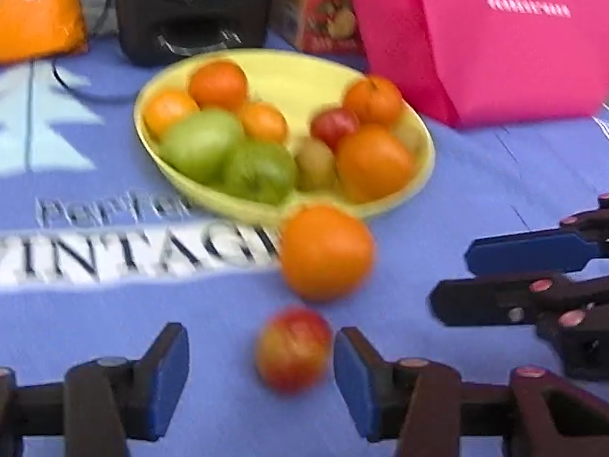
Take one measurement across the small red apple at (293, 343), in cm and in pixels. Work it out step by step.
True size ≈ 3.3 cm
Edge pixels: (293, 307), (293, 394)
Apparent size = 394 − 307 = 87 px
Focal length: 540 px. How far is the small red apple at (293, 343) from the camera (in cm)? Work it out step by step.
Distance = focal length × true size / apparent size = 540 × 3.3 / 87 = 20.5 cm
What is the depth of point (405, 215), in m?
0.293
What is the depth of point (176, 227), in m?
0.265
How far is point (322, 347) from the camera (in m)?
0.189
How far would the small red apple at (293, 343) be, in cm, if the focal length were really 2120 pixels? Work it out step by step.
Distance = focal length × true size / apparent size = 2120 × 3.3 / 87 = 80.4 cm
